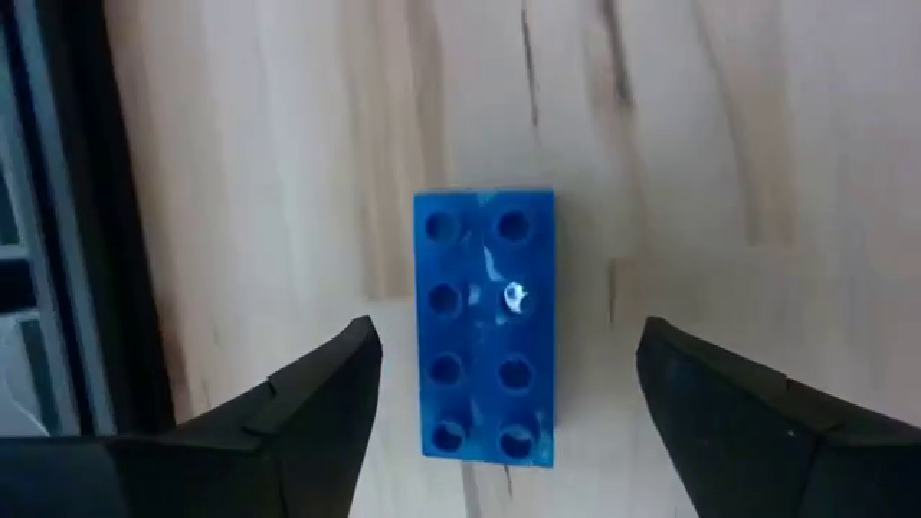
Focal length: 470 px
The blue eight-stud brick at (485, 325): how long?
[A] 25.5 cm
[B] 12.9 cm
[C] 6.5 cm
C

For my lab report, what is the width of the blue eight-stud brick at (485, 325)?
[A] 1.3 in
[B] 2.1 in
A

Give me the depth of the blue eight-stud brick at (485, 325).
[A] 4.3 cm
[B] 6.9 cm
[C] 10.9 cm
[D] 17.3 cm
C

